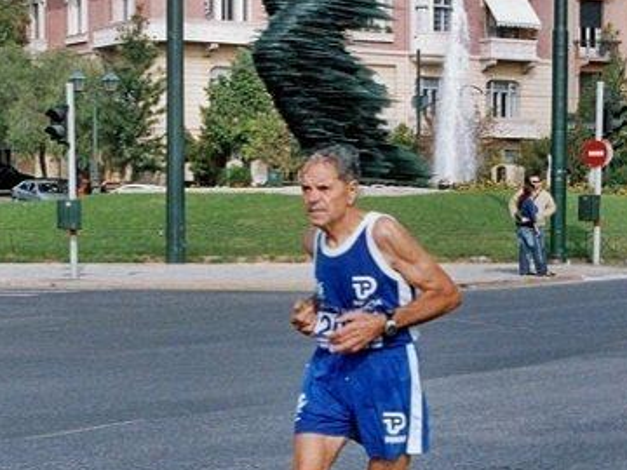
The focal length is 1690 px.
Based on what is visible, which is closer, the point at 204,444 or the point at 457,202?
the point at 204,444

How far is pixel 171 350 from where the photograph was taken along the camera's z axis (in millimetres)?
16782

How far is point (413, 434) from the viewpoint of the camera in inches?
233

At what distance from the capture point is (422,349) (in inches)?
658

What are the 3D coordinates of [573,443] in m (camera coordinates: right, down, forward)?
(1.61, 1.29, 10.53)

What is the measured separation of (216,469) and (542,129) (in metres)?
65.7

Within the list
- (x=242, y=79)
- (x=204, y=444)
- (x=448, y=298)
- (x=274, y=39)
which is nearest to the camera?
(x=448, y=298)

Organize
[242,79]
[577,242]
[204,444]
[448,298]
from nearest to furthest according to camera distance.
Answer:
[448,298] < [204,444] < [577,242] < [242,79]

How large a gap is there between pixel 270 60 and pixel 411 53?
59199 millimetres

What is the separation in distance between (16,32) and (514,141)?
21949 mm

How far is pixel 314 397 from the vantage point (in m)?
5.95

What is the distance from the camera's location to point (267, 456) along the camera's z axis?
10.0 meters

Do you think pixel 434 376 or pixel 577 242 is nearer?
pixel 434 376

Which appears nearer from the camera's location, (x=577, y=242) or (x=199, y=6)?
(x=577, y=242)

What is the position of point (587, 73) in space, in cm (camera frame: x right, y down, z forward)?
(1239, -729, 7724)

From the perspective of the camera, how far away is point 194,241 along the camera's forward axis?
35.1m

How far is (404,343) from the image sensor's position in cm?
593

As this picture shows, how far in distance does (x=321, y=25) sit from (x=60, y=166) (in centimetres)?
6161

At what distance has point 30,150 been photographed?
6787cm

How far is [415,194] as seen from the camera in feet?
142

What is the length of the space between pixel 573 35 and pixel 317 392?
7230cm

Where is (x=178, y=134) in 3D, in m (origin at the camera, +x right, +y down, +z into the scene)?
(-2.50, -1.85, 31.16)

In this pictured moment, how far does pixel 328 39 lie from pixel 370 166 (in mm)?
1158
